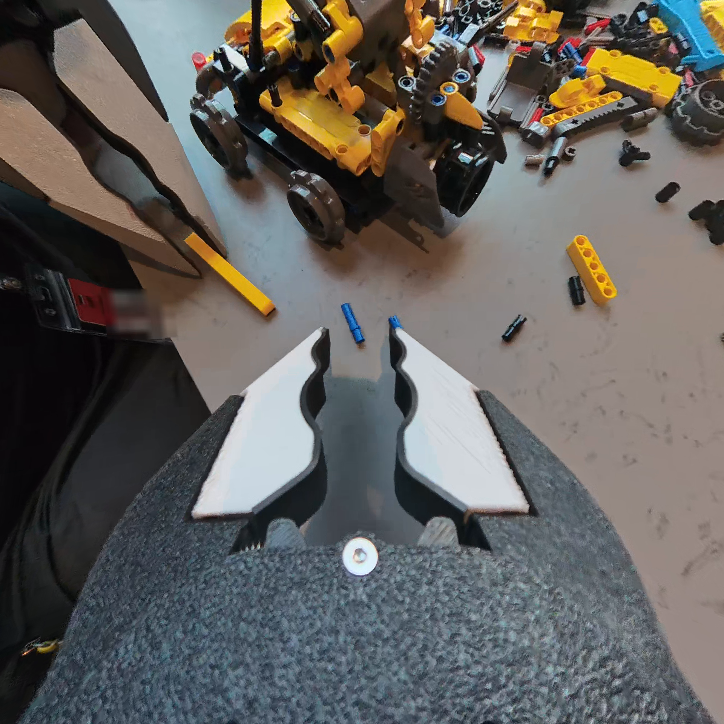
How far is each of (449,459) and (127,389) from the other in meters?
0.271

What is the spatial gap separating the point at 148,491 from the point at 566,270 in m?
0.211

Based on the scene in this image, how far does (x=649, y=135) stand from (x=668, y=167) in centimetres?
2.5

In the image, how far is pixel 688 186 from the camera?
183 mm

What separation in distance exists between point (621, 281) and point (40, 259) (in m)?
0.356

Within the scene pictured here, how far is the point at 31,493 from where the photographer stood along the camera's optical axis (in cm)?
21.5

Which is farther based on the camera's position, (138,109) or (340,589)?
(138,109)

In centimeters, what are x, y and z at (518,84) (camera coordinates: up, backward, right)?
(18.8, -20.6, 10.6)

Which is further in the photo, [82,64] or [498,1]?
[498,1]

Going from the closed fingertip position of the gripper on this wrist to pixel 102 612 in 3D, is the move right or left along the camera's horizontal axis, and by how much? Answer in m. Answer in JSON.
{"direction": "left", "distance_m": 0.041}

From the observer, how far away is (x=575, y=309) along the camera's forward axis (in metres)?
0.167

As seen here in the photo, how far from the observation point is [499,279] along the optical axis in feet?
0.570

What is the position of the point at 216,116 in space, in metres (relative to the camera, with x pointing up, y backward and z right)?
(0.134, -0.166, -0.079)

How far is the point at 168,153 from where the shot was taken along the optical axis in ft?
0.497

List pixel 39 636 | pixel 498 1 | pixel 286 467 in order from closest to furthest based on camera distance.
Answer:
pixel 286 467, pixel 39 636, pixel 498 1

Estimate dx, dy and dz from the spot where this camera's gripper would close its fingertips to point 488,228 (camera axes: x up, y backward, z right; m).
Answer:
(0.066, -0.029, 0.076)

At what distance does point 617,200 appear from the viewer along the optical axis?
0.599 ft

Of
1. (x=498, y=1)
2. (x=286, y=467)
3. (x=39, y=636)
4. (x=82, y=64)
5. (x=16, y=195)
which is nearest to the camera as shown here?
(x=286, y=467)

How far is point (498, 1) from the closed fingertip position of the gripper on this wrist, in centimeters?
27.8

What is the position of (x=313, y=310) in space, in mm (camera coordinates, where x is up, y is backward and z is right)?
(29, -174, -28)

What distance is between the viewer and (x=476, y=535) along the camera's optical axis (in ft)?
0.202

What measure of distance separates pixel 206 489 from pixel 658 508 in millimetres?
192

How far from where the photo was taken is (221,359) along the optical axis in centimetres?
16.9

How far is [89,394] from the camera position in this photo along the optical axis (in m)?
0.242

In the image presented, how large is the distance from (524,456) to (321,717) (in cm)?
6.2

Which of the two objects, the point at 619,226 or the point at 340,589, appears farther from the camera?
the point at 619,226

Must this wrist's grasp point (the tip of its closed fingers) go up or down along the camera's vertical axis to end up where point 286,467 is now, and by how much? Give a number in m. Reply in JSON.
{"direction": "down", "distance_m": 0.039}
